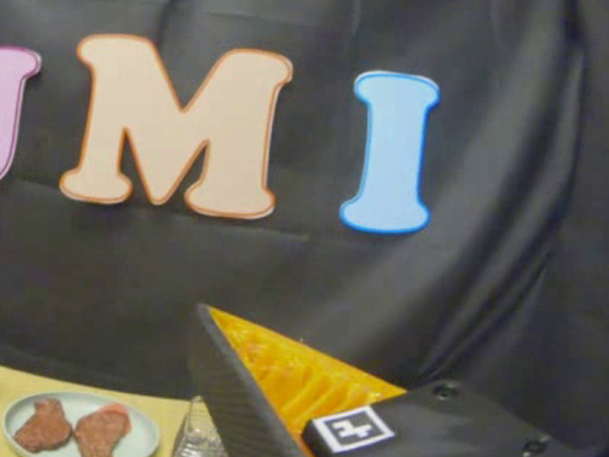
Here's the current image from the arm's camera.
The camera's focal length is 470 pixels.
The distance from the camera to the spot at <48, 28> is 65.8 centimeters.
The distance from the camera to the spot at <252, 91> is 75.8 centimeters.
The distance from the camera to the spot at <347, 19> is 79.2 centimeters.
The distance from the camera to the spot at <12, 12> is 63.5 centimeters.
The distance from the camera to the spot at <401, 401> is 9.9 centimeters.
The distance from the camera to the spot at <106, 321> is 75.9 centimeters.
